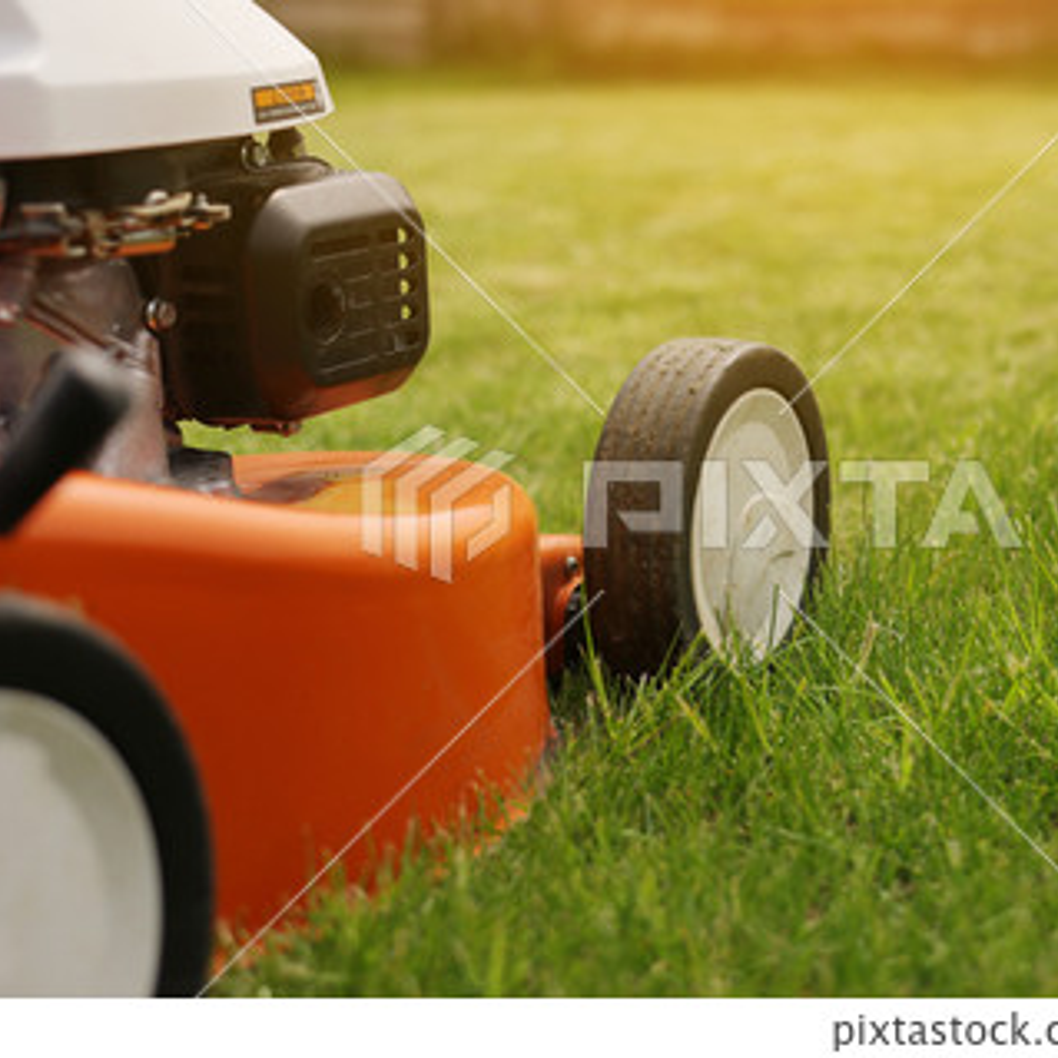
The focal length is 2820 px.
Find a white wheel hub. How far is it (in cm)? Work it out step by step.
Position in the image: (754, 525)
Edges: (744, 645), (764, 389)
Span in pixels = √((764 − 744)² + (645 − 389)²) = 257 px
Real span ≈ 15.5 cm
Depth = focal length × real span / span in pixels = 2820 × 15.5 / 257 = 170.1 cm
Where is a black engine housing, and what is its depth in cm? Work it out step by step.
Position in the image: (293, 296)
Edges: (167, 409), (409, 197)
Span in pixels = √((409 − 167)² + (409 − 197)²) = 322 px
Real span ≈ 17.4 cm
Depth = focal length × real span / span in pixels = 2820 × 17.4 / 322 = 152.4 cm
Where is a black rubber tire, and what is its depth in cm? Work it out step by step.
Position in the image: (678, 436)
Edges: (608, 664), (734, 343)
Span in pixels = √((734 − 608)² + (664 − 343)²) = 345 px
Real span ≈ 19.8 cm
Depth = focal length × real span / span in pixels = 2820 × 19.8 / 345 = 161.8 cm
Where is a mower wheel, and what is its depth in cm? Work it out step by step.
Position in the image: (704, 505)
Edges: (661, 668), (744, 343)
Span in pixels = √((744 − 661)² + (668 − 343)²) = 335 px
Real span ≈ 19.5 cm
Depth = focal length × real span / span in pixels = 2820 × 19.5 / 335 = 164.1 cm
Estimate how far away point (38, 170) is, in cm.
142.4
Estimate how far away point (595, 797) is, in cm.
155.8
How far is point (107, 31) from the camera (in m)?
1.429
